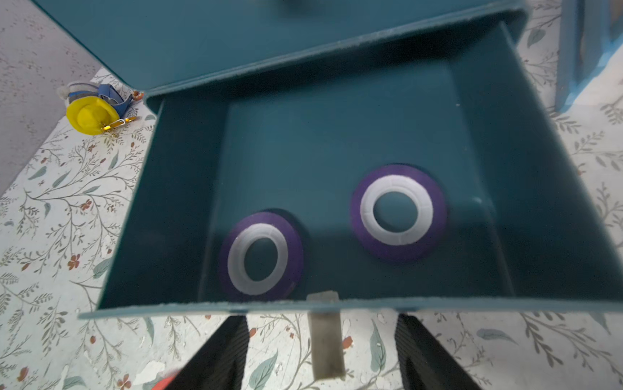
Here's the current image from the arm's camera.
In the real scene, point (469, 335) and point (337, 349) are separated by 138 mm, point to point.
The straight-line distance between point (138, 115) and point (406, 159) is 441 mm.
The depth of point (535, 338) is 164 mm.
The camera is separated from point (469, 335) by 174 mm.
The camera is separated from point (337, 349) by 95 mm.
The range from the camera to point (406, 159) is 152 mm.
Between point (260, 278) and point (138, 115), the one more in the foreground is point (260, 278).
